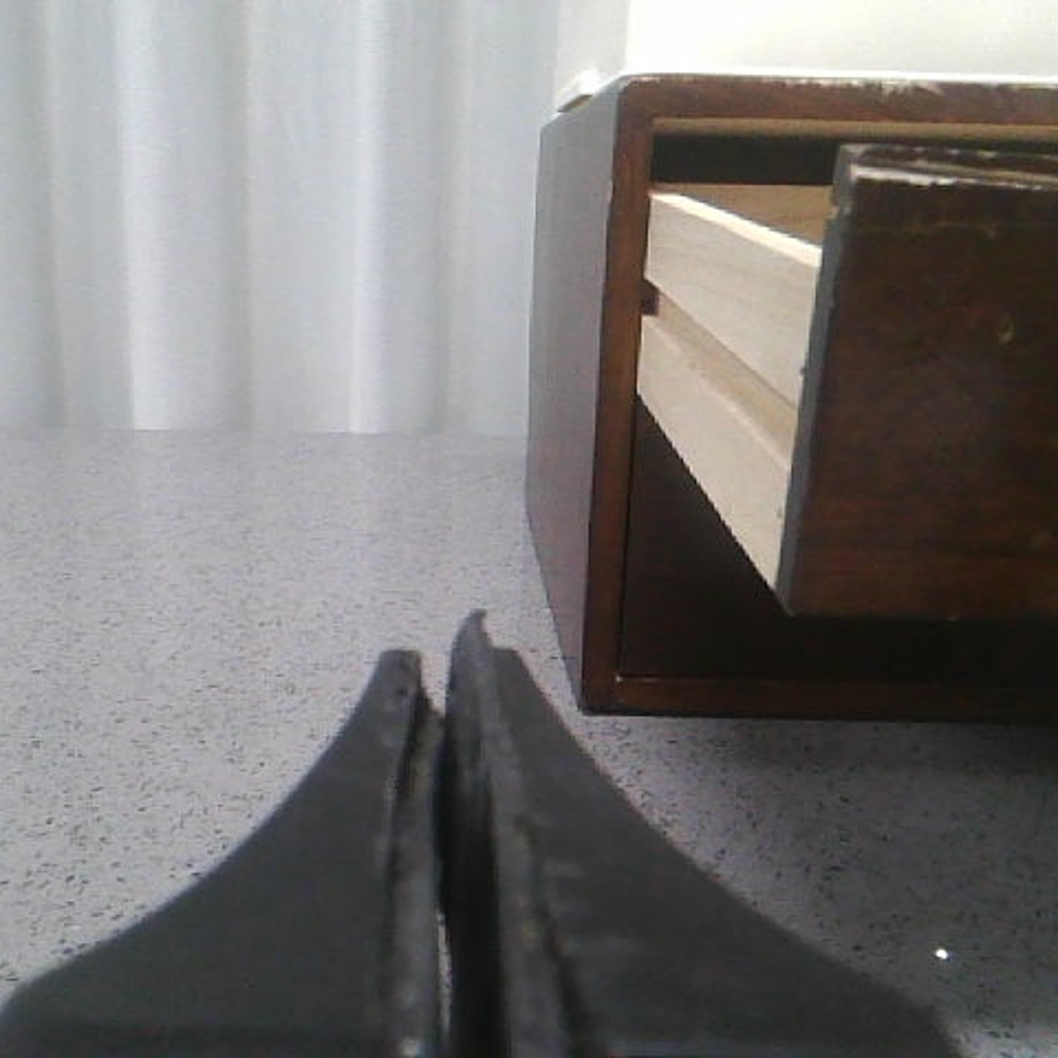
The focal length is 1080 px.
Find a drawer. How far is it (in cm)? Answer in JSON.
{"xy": [845, 353], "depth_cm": 17.7}
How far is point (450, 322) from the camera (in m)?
0.79
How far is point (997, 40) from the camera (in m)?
0.32
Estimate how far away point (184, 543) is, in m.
0.56
